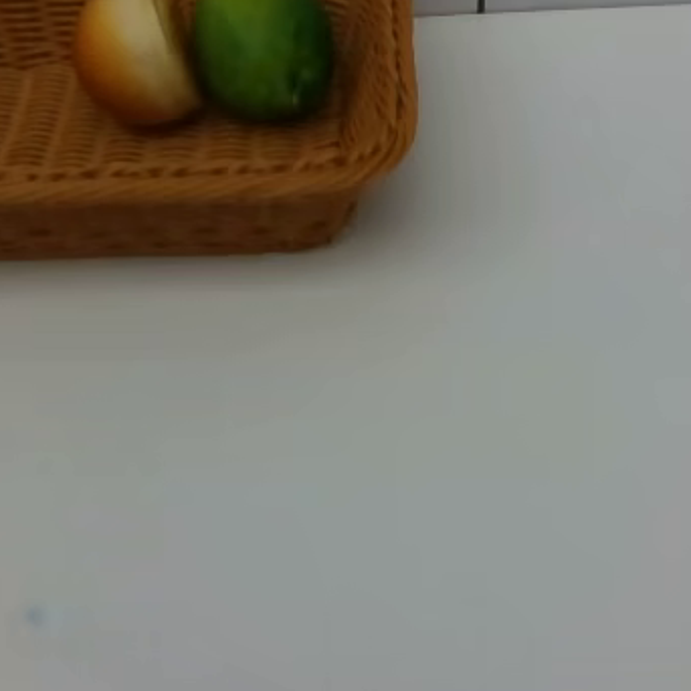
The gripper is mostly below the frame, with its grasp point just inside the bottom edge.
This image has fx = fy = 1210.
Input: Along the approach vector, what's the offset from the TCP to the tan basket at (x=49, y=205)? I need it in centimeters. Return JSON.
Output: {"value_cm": 35.1}
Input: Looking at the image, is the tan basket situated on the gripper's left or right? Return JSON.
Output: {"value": "left"}
